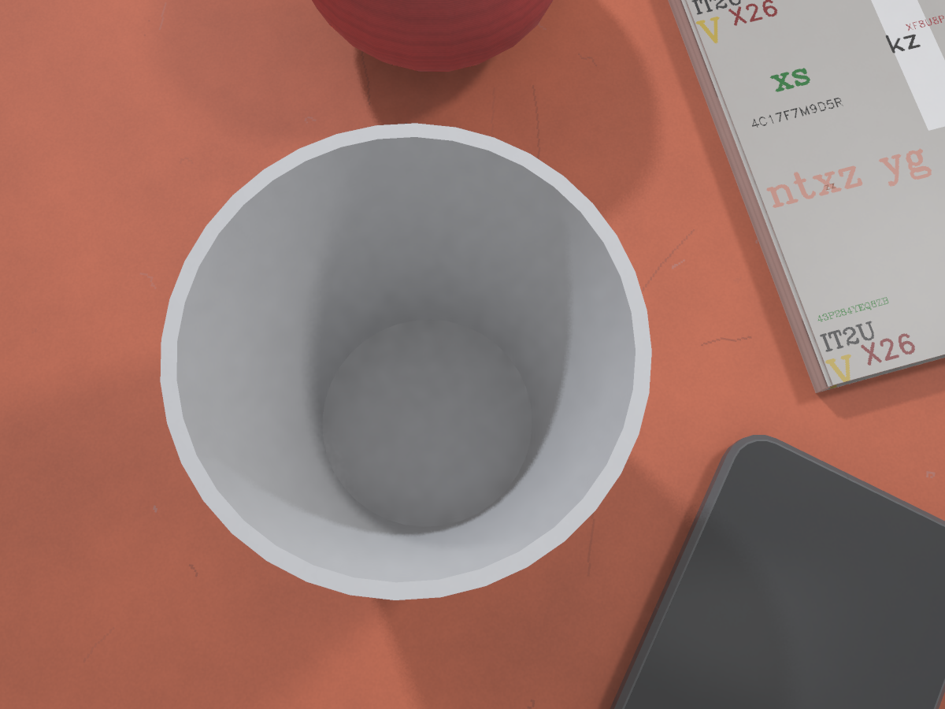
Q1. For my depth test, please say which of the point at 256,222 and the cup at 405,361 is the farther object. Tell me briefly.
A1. I think the cup at 405,361.

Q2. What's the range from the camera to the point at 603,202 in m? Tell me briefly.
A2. I'd say 0.262 m.

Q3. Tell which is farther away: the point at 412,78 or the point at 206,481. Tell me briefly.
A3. The point at 412,78 is further.

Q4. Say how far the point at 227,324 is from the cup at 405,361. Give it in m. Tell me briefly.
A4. The distance is about 0.072 m.

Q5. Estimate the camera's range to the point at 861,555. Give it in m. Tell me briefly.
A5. Close to 0.229 m.

